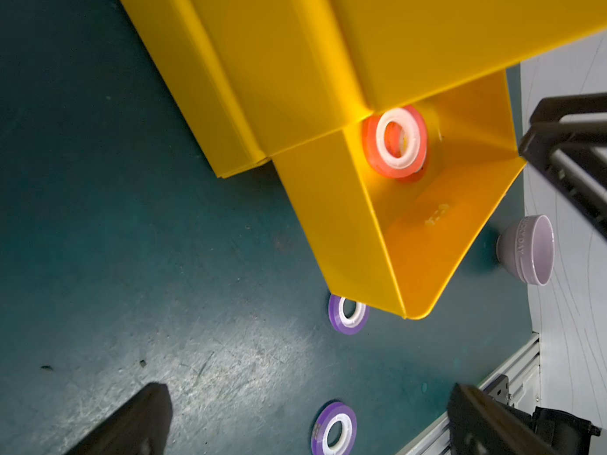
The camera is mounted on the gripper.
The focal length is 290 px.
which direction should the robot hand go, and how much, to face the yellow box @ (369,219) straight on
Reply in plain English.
Slide 0.025 metres to the right and 0.035 metres up.
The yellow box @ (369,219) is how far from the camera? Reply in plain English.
It's 0.133 metres away.
